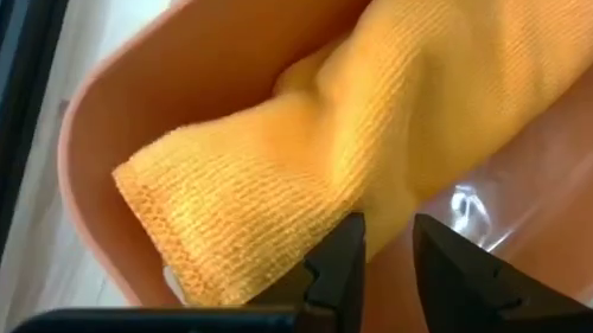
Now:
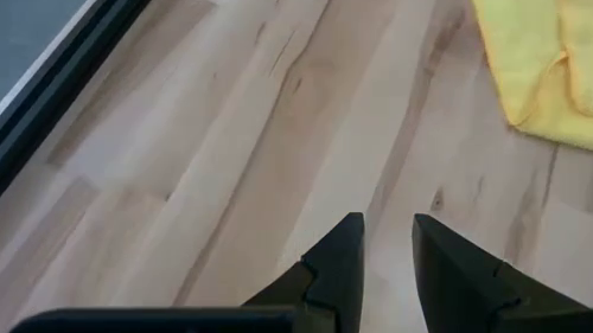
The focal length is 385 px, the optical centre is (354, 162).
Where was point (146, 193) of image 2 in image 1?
out of view
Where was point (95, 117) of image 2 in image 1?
out of view
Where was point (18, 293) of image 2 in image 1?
out of view
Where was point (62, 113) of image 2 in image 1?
out of view
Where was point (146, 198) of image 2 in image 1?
out of view
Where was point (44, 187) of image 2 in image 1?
out of view
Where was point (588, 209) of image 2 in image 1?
out of view
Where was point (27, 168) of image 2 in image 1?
out of view
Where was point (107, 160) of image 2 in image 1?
out of view
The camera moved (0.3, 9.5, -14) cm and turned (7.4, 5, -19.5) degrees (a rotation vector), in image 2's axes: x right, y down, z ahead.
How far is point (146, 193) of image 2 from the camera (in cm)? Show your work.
Same point in image 1: out of view, so can't triangulate
Depth by eye ~ 26.6 cm
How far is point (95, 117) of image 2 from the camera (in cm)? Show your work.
Same point in image 1: out of view, so can't triangulate
Depth by eye ~ 27.7 cm
